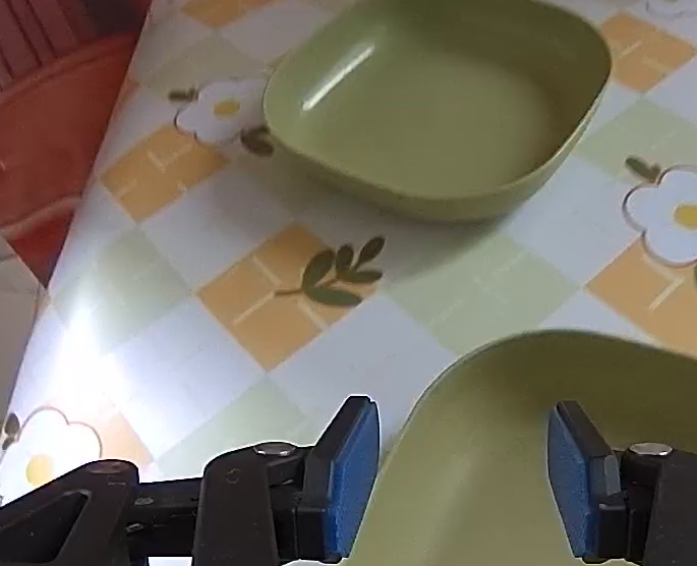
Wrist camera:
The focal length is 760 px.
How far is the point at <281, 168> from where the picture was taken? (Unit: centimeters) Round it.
37 cm

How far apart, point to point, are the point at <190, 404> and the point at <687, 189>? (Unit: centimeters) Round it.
23 cm

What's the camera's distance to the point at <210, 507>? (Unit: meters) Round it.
0.09 m

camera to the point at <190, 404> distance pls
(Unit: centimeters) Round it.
30 cm

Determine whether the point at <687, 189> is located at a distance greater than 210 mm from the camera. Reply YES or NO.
YES

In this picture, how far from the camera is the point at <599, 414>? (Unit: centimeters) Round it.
25 cm

